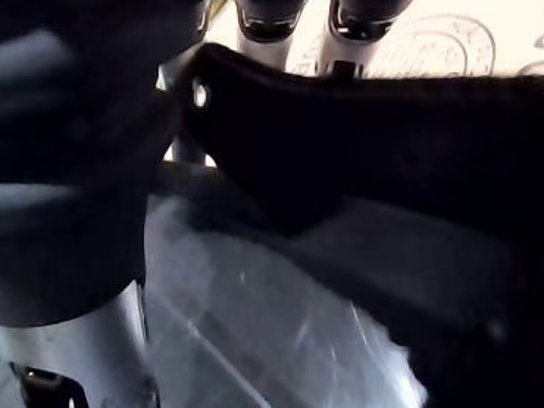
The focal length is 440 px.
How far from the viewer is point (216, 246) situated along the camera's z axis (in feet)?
0.463

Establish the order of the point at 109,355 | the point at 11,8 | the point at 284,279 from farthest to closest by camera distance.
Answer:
the point at 284,279
the point at 109,355
the point at 11,8

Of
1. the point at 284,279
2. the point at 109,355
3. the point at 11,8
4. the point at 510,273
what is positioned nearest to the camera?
the point at 11,8

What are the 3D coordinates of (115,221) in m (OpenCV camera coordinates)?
(-0.021, 0.002, 0.057)

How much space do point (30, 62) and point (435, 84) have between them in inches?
2.90

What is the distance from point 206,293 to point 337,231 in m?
0.044

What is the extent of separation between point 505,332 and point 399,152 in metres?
0.043

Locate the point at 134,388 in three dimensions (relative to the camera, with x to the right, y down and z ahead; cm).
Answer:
(-2.4, 3.3, 7.5)

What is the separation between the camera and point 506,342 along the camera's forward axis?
0.100 metres

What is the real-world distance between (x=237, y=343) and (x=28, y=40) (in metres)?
0.104

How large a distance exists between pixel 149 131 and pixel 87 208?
0.040ft

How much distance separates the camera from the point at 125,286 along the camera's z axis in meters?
0.064

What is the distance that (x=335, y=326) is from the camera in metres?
0.123

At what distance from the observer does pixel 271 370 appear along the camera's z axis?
0.125m

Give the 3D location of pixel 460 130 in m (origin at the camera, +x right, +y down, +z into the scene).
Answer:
(0.035, -0.014, 0.093)

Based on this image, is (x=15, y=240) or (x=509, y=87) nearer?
(x=15, y=240)

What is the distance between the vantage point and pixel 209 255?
5.54 inches

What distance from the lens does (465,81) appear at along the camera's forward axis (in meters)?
0.090

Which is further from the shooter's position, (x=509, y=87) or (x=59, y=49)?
(x=509, y=87)

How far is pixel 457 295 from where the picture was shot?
107 millimetres

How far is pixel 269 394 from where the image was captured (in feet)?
0.399

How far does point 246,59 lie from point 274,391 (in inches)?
3.40

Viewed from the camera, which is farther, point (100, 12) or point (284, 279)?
point (284, 279)
